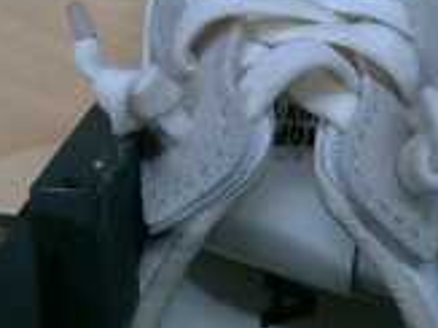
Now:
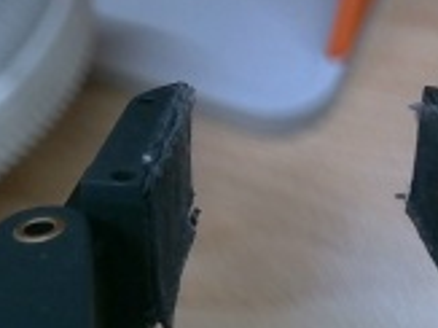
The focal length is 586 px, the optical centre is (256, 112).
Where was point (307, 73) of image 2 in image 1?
out of view
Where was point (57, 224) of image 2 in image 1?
on the gripper
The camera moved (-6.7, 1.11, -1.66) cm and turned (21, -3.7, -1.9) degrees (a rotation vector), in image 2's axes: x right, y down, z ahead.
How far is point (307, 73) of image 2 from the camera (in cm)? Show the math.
In image 1: out of view, so can't triangulate
Depth ~ 19.7 cm
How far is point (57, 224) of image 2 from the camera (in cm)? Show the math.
In image 1: it moves with the camera, so can't triangulate
Depth ~ 6.9 cm
